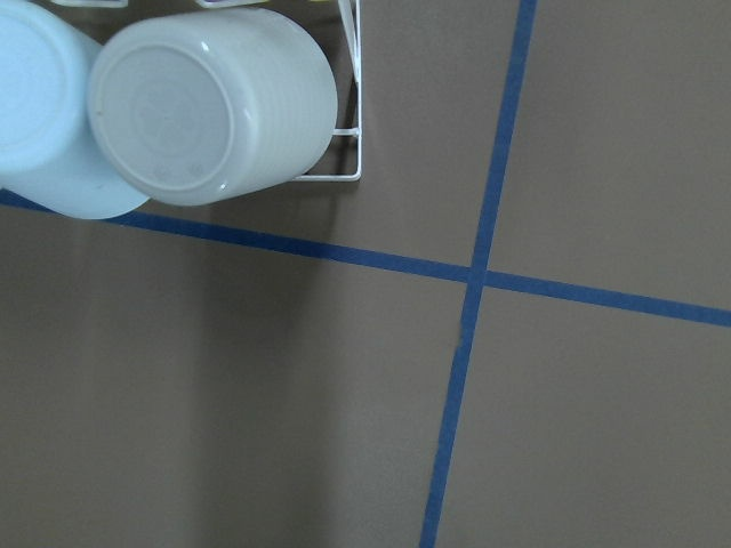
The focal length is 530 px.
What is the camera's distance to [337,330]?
329 millimetres

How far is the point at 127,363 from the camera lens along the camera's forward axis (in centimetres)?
33.6

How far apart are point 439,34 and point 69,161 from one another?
0.734 ft

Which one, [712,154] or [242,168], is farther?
[712,154]

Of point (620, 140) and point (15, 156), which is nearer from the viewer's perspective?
point (15, 156)

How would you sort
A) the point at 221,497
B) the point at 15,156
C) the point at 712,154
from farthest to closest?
the point at 221,497 → the point at 712,154 → the point at 15,156

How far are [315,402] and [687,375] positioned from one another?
22.9 centimetres

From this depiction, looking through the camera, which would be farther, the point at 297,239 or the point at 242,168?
the point at 297,239

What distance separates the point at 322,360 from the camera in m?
0.33

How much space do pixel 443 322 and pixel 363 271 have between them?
0.06 metres

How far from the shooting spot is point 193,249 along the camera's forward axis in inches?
12.95

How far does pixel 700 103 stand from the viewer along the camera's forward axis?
31.1 centimetres

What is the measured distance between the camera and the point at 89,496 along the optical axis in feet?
1.12

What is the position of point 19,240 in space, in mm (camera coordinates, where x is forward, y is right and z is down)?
(333, -219, -20)

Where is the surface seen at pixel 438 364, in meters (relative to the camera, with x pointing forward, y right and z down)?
(0.328, 0.044, 0.057)

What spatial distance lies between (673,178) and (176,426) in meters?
0.34

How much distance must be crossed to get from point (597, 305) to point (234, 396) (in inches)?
9.14

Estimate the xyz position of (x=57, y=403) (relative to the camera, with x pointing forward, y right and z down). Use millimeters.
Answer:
(340, -199, 85)

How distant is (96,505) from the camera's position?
0.34 metres

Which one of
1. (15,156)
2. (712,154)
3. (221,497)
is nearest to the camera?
(15,156)

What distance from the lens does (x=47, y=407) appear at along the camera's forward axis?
0.34 metres

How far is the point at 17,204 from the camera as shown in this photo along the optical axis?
1.087 ft
